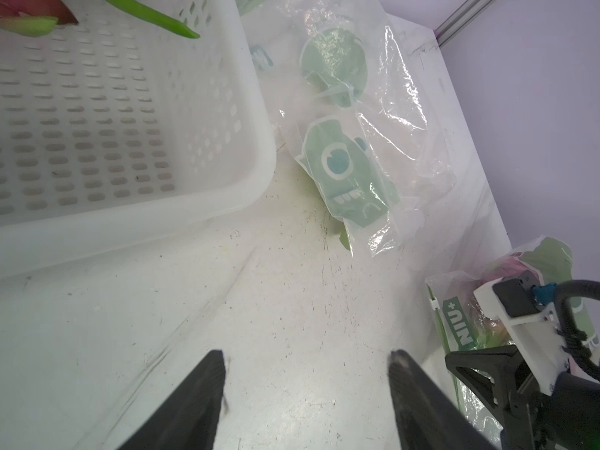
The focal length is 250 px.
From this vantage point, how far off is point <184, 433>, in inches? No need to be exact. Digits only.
3

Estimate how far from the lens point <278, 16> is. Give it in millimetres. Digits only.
333

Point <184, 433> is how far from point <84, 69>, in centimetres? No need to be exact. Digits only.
26

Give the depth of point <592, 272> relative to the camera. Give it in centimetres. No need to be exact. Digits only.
48

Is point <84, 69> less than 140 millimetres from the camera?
No

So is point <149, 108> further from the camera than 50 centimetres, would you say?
No

